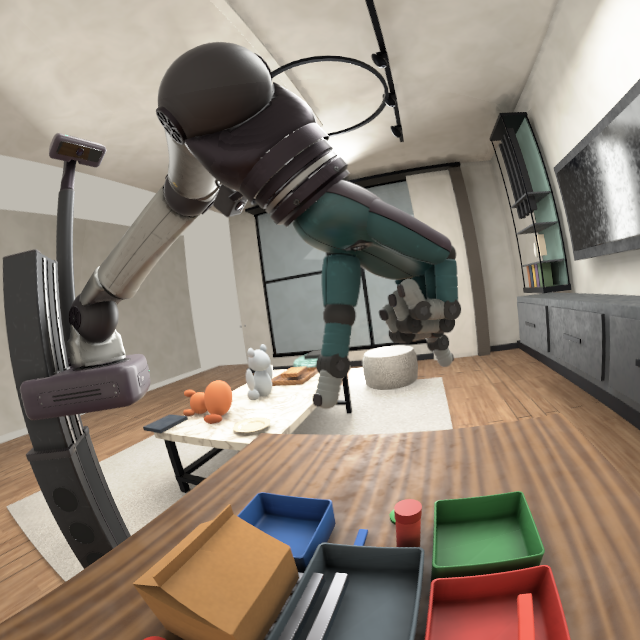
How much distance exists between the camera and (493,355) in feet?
13.688

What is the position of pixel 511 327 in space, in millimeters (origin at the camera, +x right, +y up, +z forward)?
(3121, -122, 4324)

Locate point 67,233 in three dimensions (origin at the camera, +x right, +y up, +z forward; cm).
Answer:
(-66.8, 22.9, 59.5)

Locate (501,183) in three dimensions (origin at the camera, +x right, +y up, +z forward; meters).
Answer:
(2.882, 2.167, 3.939)

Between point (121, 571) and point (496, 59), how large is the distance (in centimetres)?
368.7

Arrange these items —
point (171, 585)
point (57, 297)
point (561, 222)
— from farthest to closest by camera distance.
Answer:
point (561, 222) → point (57, 297) → point (171, 585)

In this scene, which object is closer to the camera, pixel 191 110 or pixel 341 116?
pixel 191 110

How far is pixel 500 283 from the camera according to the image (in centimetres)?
432.7

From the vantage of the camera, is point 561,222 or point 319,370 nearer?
point 319,370

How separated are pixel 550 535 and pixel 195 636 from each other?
0.440m

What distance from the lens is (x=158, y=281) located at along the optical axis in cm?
620.0

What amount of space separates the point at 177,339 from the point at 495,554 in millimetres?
7273

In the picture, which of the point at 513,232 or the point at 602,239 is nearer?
the point at 602,239

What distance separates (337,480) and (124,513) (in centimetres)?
177.1

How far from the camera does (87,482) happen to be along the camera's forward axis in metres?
0.464

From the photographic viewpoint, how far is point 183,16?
1.161 meters

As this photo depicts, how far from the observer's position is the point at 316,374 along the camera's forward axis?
2761 millimetres

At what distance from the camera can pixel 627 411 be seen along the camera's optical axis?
1.354 meters

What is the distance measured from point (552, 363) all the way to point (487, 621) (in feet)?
12.324

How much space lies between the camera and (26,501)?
4.062 ft

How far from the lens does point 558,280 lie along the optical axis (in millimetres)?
2536

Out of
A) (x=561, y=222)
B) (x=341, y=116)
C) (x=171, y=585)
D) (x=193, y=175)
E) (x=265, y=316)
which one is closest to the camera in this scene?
(x=171, y=585)

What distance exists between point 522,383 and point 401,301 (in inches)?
134.08
